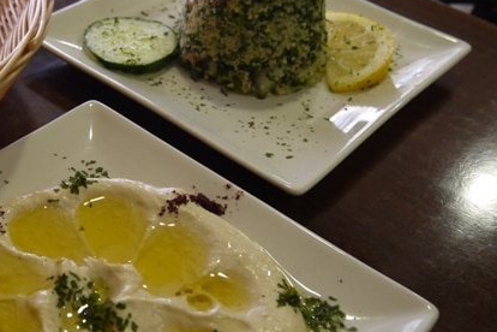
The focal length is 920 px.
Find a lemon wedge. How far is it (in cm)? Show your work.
Pixel: (357, 52)
Edges: (355, 13), (355, 90)
Apparent size = 90 - 13 = 77 px
Actual size: about 4.1 cm
Depth = focal length * actual size / apparent size = 920 * 4.1 / 77 = 49.0 cm
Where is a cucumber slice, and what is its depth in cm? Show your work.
Pixel: (131, 43)
Edges: (84, 39), (178, 48)
Apparent size = sqrt((178 - 84)^2 + (48 - 39)^2) = 94 px
Actual size: about 5.0 cm
Depth = focal length * actual size / apparent size = 920 * 5.0 / 94 = 48.9 cm
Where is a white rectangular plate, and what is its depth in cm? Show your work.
Pixel: (253, 120)
Edges: (45, 41), (397, 110)
Apparent size = sqrt((397 - 45)^2 + (110 - 41)^2) = 359 px
Actual size: about 18.3 cm
Depth = focal length * actual size / apparent size = 920 * 18.3 / 359 = 46.9 cm
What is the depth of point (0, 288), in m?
0.36
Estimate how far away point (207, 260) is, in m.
0.37
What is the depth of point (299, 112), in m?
0.47
